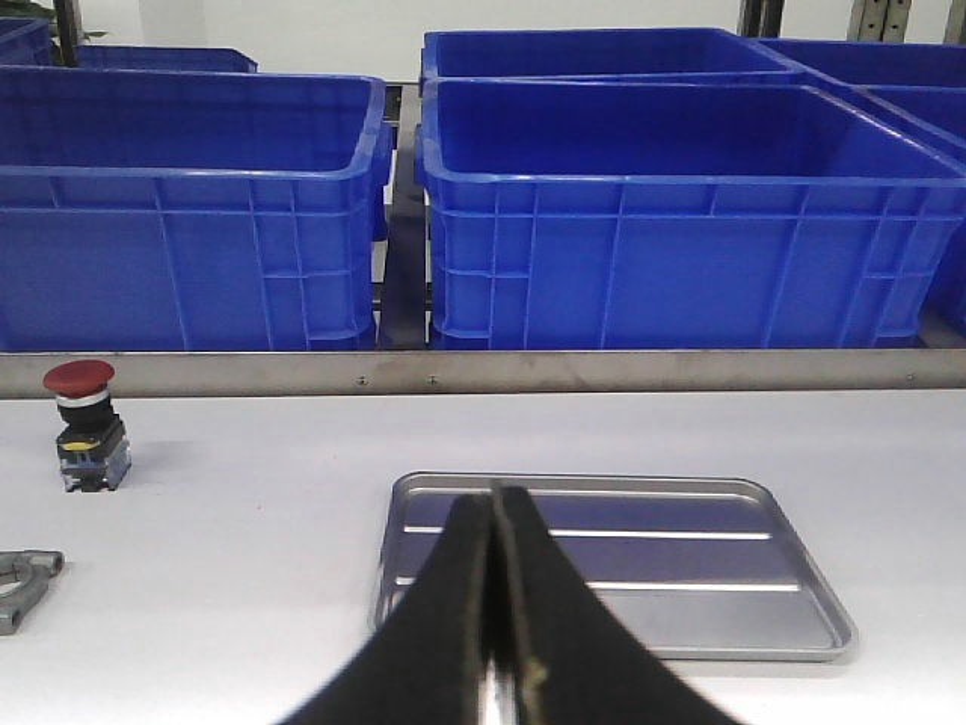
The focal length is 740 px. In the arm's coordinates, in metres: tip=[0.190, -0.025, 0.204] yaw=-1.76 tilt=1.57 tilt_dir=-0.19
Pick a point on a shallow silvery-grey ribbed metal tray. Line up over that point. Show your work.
Shallow silvery-grey ribbed metal tray: at (756, 520)
Going straight down, the gripper lands: below the image
Offset right in the image ~ 0.168 m
Offset up in the image ~ 0.291 m
Image right, in the arm's axes = (cos(yaw), sin(yaw)) = (cos(-1.76), sin(-1.76)) = (-0.188, -0.982)
Image up, in the arm's axes = (-sin(yaw), cos(yaw)) = (0.982, -0.188)
Move = offset right * image right + offset up * image up = 0.168 * (-0.188, -0.982) + 0.291 * (0.982, -0.188) = (0.254, -0.220) m
New position = tip + move = (0.190, -0.025) + (0.254, -0.220) = (0.444, -0.245) m
Distance to move = sqrt(0.254**2 + (-0.220)**2) = 0.336 m
Lined up before the move (within 0.02 m)? 0.336 >= 0.02, so no
